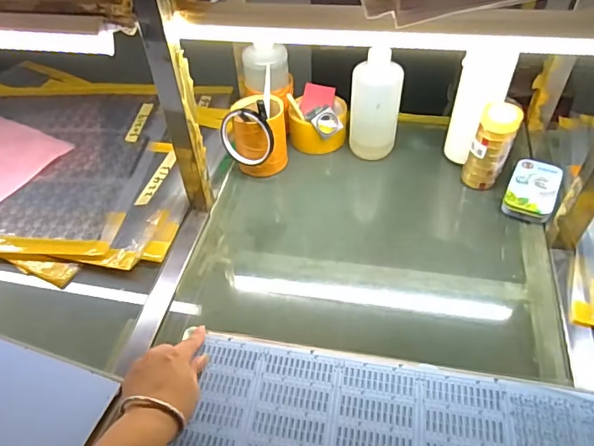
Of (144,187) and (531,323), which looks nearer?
(531,323)

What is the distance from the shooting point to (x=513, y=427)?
0.47 meters

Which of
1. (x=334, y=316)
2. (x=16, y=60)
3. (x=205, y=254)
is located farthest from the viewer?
(x=16, y=60)

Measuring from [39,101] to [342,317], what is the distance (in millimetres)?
751

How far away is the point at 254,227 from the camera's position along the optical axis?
27.31 inches

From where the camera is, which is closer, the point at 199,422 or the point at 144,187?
the point at 199,422

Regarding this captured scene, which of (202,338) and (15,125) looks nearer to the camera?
(202,338)

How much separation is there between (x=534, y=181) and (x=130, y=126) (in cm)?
66.0

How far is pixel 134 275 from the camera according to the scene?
0.64m

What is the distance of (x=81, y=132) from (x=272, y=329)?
51.9cm

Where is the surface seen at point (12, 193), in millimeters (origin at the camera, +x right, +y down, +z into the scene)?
(-448, -45, 717)

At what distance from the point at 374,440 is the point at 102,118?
712 mm

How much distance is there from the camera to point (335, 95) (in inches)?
31.29

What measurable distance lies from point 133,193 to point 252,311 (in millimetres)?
282

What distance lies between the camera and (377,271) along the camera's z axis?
0.62 metres

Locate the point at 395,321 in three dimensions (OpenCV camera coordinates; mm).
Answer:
(119, 121, 571)

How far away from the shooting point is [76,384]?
0.85 meters

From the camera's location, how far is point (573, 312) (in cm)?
56.7

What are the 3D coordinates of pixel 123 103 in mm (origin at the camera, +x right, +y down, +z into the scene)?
(-333, -226, 891)

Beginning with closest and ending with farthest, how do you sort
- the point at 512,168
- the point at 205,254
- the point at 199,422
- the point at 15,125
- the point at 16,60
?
the point at 199,422
the point at 205,254
the point at 512,168
the point at 15,125
the point at 16,60

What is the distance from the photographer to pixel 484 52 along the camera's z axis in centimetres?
65.1

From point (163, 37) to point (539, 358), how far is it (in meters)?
0.54

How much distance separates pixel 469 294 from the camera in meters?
0.59
